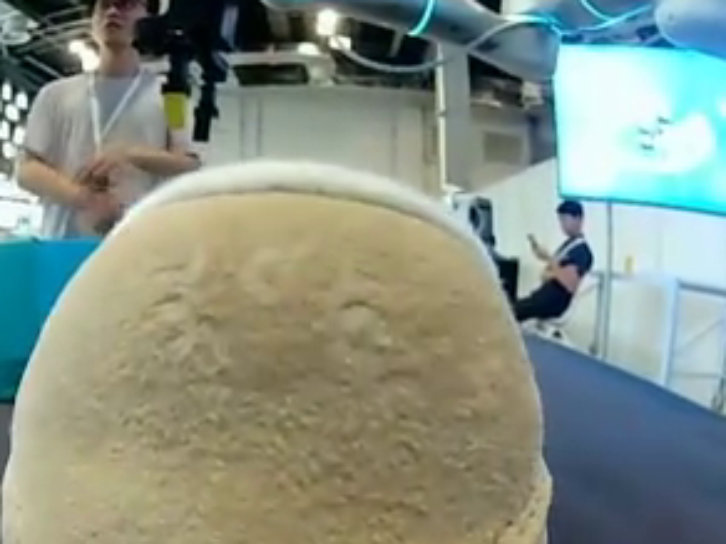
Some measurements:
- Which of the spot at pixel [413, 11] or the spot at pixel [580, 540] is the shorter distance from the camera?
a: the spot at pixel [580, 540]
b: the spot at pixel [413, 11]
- a
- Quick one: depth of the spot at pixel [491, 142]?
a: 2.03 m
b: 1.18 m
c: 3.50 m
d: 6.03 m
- d
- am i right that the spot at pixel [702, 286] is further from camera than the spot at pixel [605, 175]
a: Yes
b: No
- a
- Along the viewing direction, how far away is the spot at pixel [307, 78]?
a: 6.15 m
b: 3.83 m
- a
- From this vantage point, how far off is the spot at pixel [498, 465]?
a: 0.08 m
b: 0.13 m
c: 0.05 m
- c
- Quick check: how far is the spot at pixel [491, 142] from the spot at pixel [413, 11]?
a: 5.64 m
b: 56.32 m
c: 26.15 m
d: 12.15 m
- a
